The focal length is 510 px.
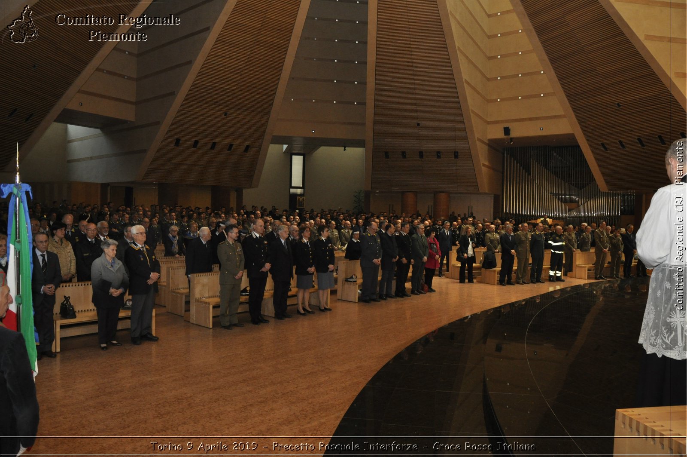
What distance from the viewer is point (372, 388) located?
15.0 ft

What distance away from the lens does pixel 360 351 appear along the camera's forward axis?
5922 millimetres

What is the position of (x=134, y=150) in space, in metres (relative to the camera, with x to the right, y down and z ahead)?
(-7.98, -2.98, 19.55)

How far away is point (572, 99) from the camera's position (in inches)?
662

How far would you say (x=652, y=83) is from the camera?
47.9 feet

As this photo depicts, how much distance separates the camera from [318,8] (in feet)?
73.8

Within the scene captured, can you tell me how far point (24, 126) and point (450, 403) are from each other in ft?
53.8

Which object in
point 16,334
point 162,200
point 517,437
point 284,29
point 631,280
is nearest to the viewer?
point 16,334

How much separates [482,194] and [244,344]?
20299 millimetres

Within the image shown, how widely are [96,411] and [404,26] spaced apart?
15.8 meters

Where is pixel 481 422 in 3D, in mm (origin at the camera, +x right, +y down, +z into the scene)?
(1018, 1435, 3785)

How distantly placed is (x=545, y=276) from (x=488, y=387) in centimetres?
1008

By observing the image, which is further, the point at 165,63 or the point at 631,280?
the point at 165,63

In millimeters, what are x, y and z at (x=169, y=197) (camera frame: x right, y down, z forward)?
(-6946, -1250, 20422)

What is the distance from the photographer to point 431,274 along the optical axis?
420 inches

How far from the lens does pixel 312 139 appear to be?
24.1 m

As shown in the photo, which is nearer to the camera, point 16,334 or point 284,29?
point 16,334

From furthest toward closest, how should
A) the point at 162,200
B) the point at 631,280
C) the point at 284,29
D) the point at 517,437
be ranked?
the point at 162,200, the point at 284,29, the point at 631,280, the point at 517,437

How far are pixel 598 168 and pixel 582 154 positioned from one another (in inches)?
229

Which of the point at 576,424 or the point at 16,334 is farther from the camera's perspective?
the point at 576,424

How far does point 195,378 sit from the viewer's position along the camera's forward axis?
15.9ft

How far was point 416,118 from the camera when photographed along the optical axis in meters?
20.1

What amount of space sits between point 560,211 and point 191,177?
1711 cm
